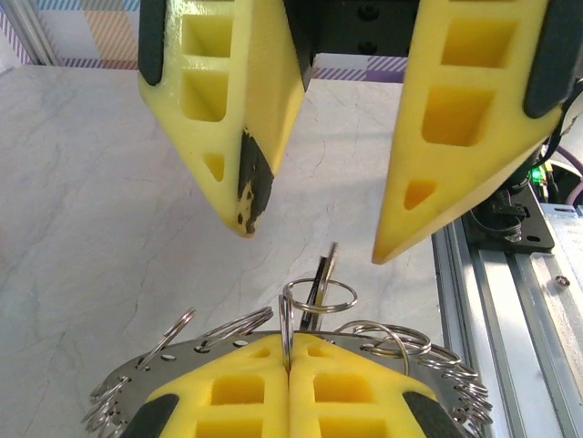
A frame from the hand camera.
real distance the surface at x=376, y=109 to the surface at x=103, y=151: 368 millimeters
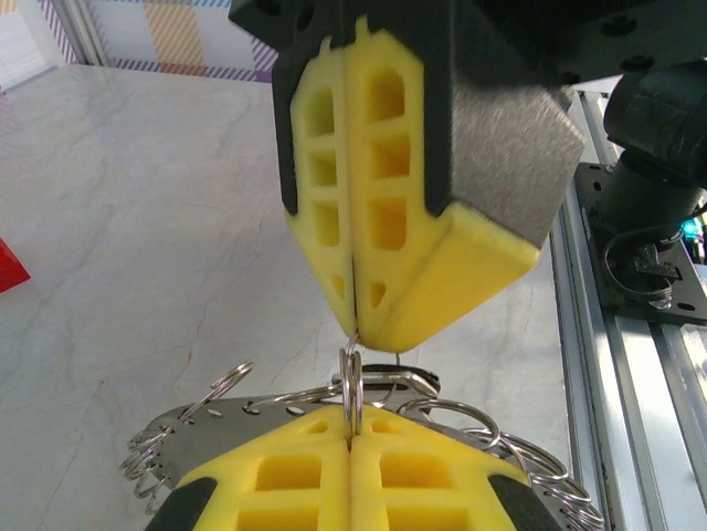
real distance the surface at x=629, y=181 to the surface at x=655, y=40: 274 millimeters
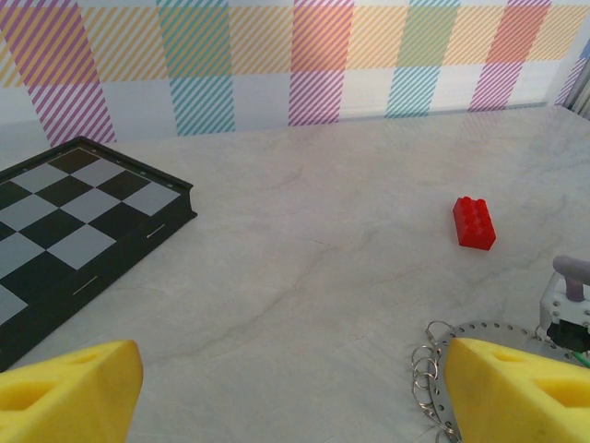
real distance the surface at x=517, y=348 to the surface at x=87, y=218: 396 millimeters
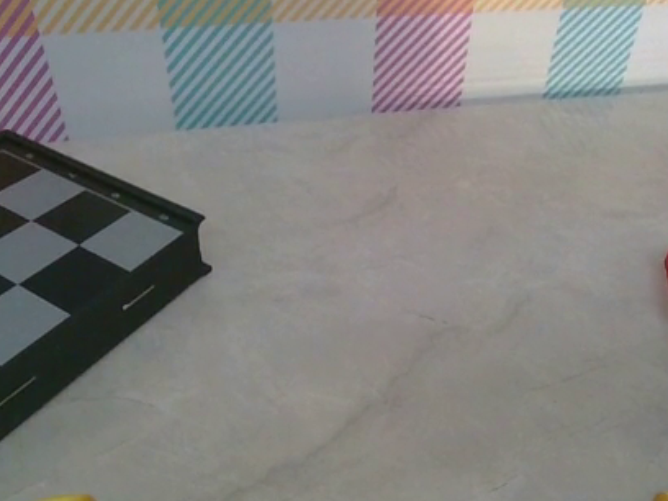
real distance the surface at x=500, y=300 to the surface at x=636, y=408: 102 millimeters
